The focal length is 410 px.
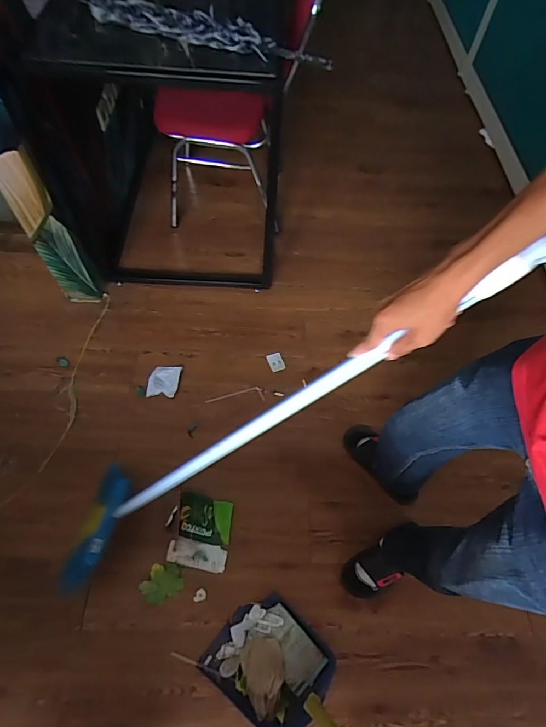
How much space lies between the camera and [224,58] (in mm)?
1049

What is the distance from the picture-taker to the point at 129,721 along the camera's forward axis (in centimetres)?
98.7

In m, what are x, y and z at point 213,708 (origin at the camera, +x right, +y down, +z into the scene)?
(-0.145, 0.835, 1.003)

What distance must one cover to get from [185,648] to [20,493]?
630 mm

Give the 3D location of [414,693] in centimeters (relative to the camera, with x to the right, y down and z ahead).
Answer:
(36.4, 84.7, 105.7)

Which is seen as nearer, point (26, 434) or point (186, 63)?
point (186, 63)

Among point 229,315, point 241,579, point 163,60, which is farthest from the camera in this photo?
point 229,315

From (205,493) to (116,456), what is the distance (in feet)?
1.023

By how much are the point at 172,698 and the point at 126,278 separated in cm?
137.7

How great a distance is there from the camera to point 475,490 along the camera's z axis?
4.287 feet

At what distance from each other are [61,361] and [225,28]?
3.706 feet

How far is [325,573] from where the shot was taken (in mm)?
1177

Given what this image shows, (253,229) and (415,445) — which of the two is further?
(253,229)

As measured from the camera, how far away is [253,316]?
1610mm

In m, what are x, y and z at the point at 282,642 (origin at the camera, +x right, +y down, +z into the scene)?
(0.025, 0.711, 1.052)

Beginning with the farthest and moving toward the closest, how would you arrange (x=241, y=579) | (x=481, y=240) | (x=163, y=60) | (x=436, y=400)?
(x=241, y=579) → (x=163, y=60) → (x=436, y=400) → (x=481, y=240)

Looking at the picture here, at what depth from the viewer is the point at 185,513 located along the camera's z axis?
3.971ft

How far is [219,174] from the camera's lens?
1999 millimetres

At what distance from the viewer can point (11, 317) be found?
61.64 inches

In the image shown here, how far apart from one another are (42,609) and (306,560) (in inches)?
28.12

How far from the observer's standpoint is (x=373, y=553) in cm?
116.2

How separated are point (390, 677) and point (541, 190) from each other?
1202 millimetres

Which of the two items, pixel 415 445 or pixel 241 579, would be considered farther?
pixel 241 579
